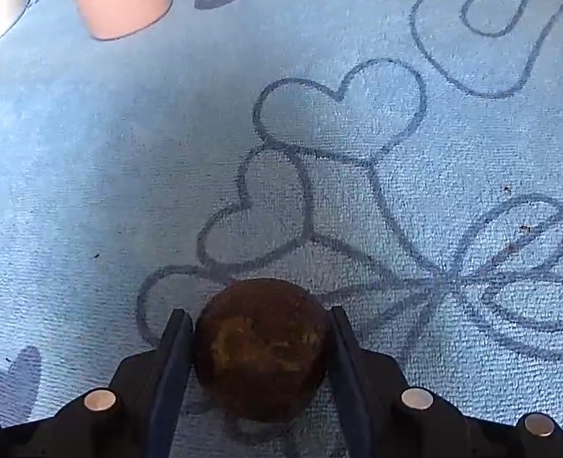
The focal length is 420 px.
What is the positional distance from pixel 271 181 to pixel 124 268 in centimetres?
6.3

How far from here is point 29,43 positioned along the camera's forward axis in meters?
0.255

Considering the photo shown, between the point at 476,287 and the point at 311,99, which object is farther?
the point at 311,99

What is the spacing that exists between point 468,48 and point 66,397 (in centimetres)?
23.3

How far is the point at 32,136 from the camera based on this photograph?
19.3cm

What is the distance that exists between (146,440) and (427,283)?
9.6cm

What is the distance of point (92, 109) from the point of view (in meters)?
0.197

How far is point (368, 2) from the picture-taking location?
0.704ft

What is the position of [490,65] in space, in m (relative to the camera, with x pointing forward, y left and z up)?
(0.176, -0.104, 0.078)

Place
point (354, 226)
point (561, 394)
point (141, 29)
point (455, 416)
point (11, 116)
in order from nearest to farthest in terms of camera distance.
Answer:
point (455, 416) → point (561, 394) → point (354, 226) → point (11, 116) → point (141, 29)

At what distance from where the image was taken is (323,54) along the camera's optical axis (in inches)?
7.56

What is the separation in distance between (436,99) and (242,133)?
8.6cm

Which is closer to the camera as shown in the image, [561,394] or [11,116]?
[561,394]

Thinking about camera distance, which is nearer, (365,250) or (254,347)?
(254,347)

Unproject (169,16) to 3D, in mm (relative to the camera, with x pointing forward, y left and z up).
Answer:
(238, 71, 137)

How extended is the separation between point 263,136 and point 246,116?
0.050 feet

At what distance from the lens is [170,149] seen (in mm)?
173

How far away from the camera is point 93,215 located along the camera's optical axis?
0.526 ft

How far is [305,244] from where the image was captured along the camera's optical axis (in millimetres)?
142

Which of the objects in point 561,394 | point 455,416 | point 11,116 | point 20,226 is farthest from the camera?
point 11,116

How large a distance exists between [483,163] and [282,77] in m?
0.098

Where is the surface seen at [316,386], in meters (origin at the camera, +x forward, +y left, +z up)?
(0.105, -0.009, -0.041)

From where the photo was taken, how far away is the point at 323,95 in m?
0.177
